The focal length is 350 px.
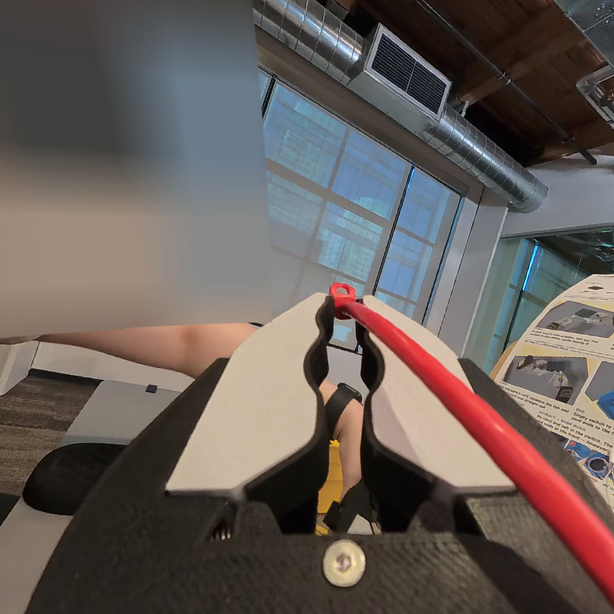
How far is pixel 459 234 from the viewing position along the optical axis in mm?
3780

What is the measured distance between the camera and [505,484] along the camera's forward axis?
0.059 metres

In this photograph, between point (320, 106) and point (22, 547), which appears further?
point (320, 106)

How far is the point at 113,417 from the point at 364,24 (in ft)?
11.156

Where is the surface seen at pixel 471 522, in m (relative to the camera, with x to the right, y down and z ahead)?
(0.028, 0.037, 0.056)

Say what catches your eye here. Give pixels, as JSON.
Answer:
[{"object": "red cord", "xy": [475, 425]}]

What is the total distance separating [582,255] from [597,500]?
5294 millimetres

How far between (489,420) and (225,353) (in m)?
0.416

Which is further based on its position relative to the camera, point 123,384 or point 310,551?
point 123,384

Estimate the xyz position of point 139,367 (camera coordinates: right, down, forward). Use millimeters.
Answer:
(-1251, 470, 2860)

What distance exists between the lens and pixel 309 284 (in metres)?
3.346

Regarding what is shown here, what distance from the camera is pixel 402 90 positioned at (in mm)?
2443

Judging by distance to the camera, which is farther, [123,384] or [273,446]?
[123,384]

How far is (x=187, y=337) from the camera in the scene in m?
0.457

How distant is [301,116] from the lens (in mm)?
3181

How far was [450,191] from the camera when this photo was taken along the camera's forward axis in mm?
3780

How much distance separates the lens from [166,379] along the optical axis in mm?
2922

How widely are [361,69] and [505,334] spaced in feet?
11.583
